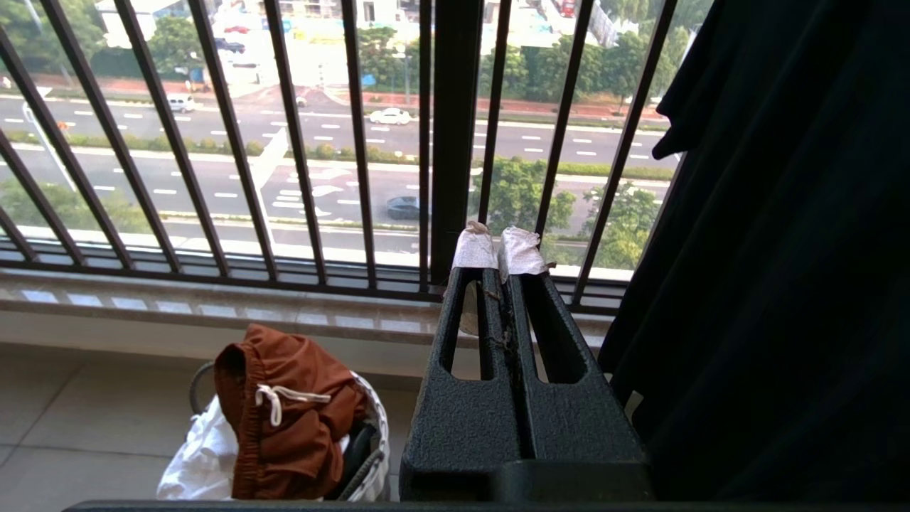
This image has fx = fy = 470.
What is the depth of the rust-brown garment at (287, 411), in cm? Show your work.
True span ≈ 24.8 cm
Edge pixels: (223, 411), (365, 411)
Span in pixels = 365 - 223 = 142 px
Distance from the camera = focal length × true span / span in pixels = 470 × 24.8 / 142 = 82.1 cm
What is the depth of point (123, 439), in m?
1.192
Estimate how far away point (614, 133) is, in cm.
88.3
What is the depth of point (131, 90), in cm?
88.5
